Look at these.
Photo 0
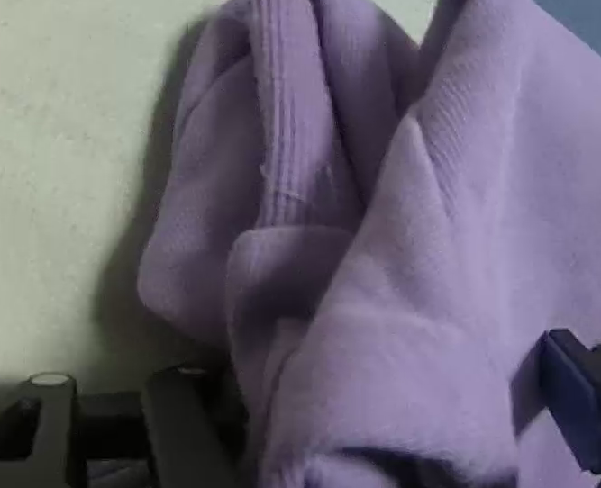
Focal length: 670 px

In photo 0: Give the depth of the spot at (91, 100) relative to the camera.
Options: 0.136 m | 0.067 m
0.136 m
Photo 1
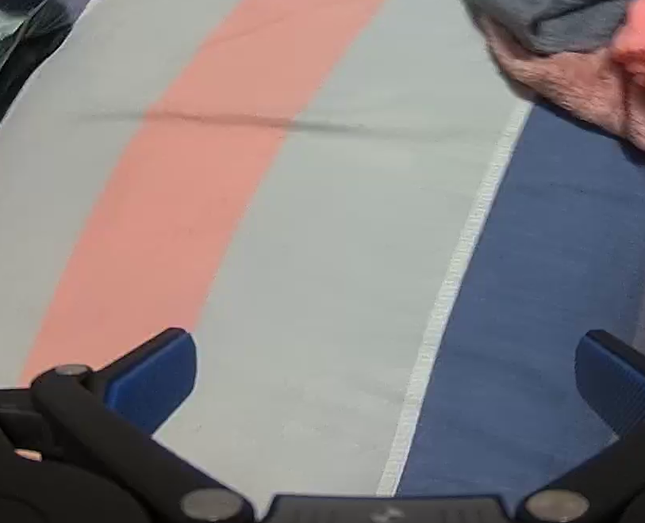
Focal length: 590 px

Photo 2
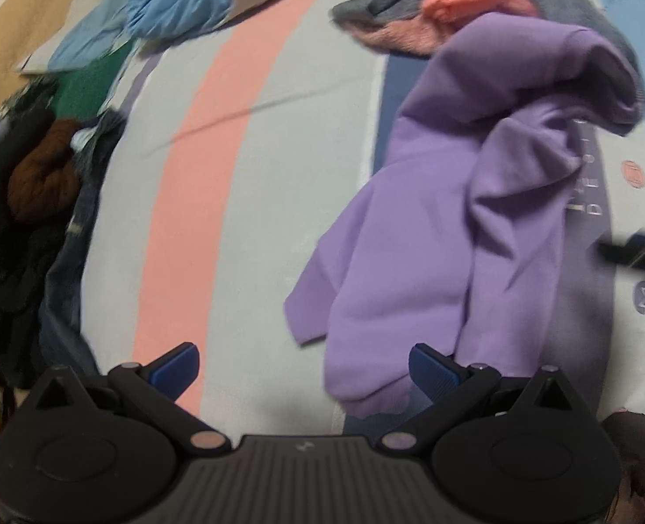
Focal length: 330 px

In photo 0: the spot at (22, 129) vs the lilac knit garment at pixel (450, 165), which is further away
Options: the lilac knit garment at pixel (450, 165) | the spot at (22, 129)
the spot at (22, 129)
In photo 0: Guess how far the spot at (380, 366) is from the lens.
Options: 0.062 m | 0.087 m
0.087 m
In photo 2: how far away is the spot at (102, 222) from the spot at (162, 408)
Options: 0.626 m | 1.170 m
0.626 m
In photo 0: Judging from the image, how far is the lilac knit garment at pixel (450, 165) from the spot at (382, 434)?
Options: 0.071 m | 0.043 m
0.043 m
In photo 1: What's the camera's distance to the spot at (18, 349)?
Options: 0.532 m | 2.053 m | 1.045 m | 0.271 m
0.532 m
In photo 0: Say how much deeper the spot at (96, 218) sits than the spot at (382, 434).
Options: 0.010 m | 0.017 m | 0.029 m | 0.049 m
0.049 m
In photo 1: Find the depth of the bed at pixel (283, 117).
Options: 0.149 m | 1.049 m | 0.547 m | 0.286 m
0.547 m
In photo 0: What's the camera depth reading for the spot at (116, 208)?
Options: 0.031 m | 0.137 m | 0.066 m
0.137 m
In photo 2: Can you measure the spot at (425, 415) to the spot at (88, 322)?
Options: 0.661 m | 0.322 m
0.661 m
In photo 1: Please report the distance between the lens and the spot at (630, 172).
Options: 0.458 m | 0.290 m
0.458 m
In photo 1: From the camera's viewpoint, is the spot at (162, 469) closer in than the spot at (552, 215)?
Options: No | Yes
Yes
